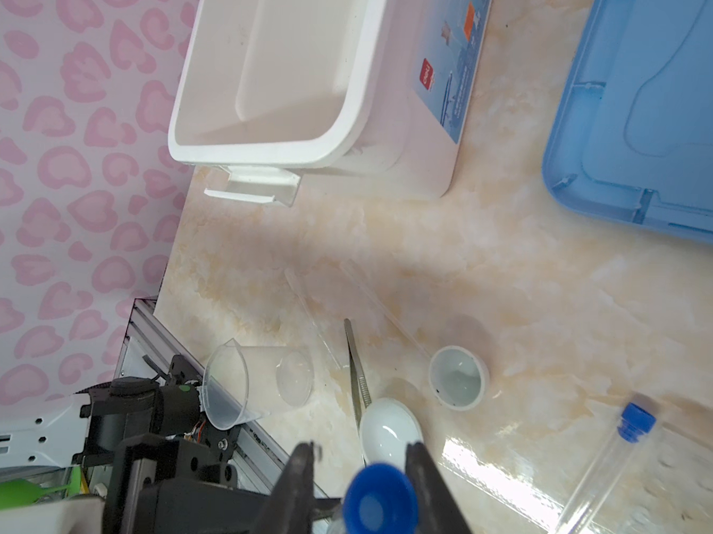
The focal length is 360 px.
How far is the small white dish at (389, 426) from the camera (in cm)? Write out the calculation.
Physical size ≈ 5.9 cm
Edges: (359, 427), (422, 438)
Apparent size = sqrt((422 - 359)^2 + (438 - 427)^2) = 64 px
Depth = focal length * physical size / apparent size = 360 * 5.9 / 64 = 33.2 cm
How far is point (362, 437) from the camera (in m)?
0.330
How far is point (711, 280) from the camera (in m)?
0.220
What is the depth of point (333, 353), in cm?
39.6
